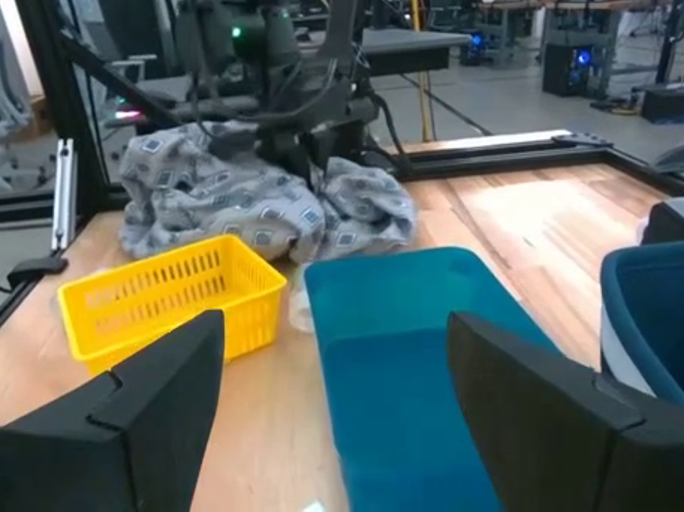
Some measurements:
Operator: How far should you strafe to line up with the grey cloth near column 204, row 196, in mm? Roughly is fine. Format: JSON Count left as positive.
Robot: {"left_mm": 106}
Operator: In the direction the gripper is pointing, how far off is the yellow basket near column 130, row 303, in mm? Roughly is fine. Format: JSON
Robot: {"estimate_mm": 261}
Operator: Which way to the yellow basket near column 130, row 303 from the tool tip, left or right? Format: JSON
Robot: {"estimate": "left"}
Operator: if the hand moves 190 millimetres straight ahead, does it still fall short of the grey cloth near column 204, row 196
Format: JSON
Robot: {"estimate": true}
